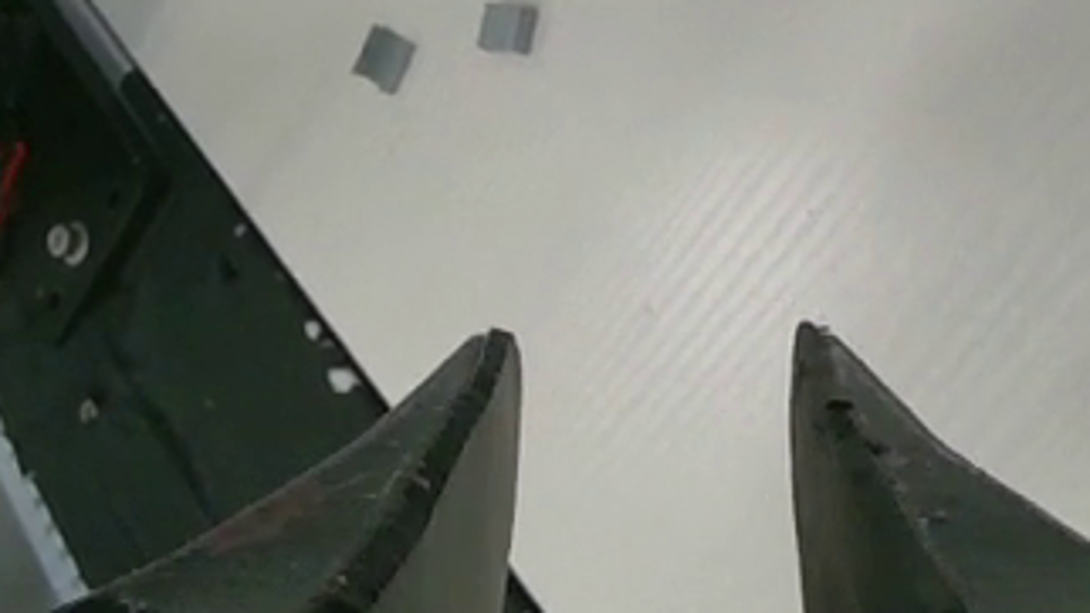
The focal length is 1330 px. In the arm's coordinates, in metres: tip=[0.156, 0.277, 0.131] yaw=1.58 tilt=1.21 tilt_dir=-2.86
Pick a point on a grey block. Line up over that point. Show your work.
Grey block: pixel (390, 52)
Where the gripper would land: (1020, 424)
Error right in the picture ≈ -0.166 m
Error up in the picture ≈ 0.103 m
Picture right, in the arm's axes = (cos(yaw), sin(yaw)) = (cos(1.58), sin(1.58)) = (-0.009, 1.000)
Picture up, in the arm's axes = (-sin(yaw), cos(yaw)) = (-1.000, -0.009)
Move = error right * picture right + error up * picture up = -0.166 * (-0.009, 1.000) + 0.103 * (-1.000, -0.009) = (-0.102, -0.167) m
New position = tip + move = (0.156, 0.277) + (-0.102, -0.167) = (0.054, 0.110) m
Distance to move = sqrt((-0.102)^2 + (-0.167)^2) = 0.196 m
Lined up to begin with (within 0.02 m)? 0.196 >= 0.02, so no
